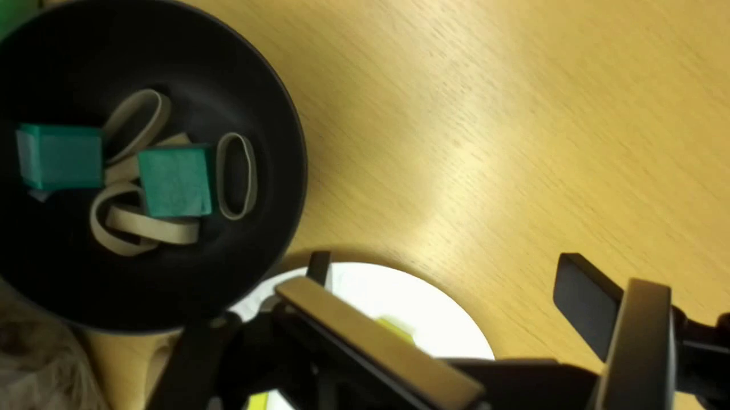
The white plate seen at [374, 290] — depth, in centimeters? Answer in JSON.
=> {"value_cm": 27.1}
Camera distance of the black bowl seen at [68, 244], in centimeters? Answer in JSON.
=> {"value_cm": 24.3}
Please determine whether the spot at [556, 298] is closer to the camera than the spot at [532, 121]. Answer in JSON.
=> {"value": true}
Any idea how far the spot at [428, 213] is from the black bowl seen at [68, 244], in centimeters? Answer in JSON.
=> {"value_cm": 22.0}
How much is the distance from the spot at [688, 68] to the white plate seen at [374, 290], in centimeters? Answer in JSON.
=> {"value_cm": 26.1}
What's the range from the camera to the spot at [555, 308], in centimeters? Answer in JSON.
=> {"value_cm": 29.7}
